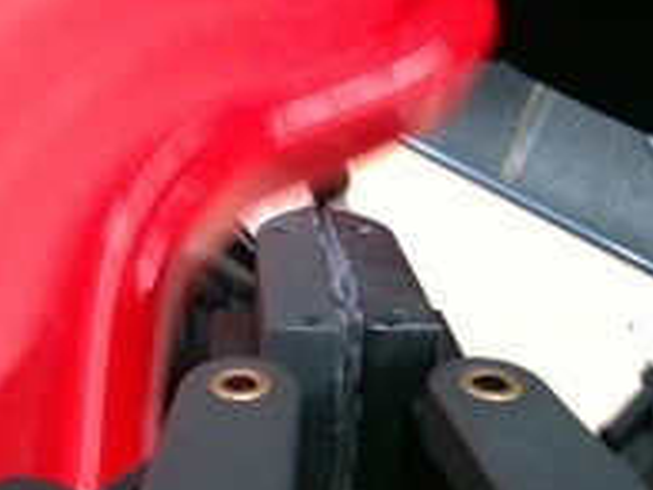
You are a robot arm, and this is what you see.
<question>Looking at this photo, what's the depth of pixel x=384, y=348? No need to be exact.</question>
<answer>8 cm from the camera.</answer>
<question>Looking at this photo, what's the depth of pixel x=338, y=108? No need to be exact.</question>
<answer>15 cm from the camera.</answer>
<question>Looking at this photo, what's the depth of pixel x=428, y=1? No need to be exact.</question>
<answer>19 cm from the camera.</answer>
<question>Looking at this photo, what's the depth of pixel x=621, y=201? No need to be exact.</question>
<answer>149 cm from the camera.</answer>
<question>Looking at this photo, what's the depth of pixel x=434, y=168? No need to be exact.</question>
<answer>59 cm from the camera.</answer>
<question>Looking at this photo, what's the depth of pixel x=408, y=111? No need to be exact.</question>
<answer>16 cm from the camera.</answer>
